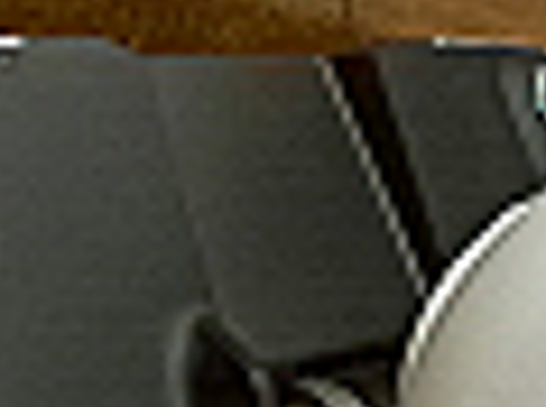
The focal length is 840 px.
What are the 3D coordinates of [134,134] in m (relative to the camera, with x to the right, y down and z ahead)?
(-0.087, -0.044, 0.525)

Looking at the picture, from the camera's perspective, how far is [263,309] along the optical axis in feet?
1.819

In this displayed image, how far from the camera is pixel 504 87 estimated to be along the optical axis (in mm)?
708

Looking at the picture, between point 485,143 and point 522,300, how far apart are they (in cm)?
55.6

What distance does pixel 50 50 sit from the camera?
0.522 meters

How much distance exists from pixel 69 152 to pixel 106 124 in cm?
3.2

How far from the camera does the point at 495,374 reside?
13.3 cm

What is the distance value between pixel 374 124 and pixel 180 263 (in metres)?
0.228

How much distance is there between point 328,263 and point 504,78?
0.243 meters

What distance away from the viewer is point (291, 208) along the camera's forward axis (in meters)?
0.609

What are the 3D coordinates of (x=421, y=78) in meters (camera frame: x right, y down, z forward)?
(0.117, -0.099, 0.670)

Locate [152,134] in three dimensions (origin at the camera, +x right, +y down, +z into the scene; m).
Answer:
(-0.077, -0.044, 0.531)

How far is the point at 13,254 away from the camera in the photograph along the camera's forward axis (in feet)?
1.511

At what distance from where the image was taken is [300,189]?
0.621 m

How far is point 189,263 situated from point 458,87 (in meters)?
0.299

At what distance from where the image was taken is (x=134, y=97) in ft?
1.761

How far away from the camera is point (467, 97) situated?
26.97 inches

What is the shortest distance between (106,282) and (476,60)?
1.282 feet
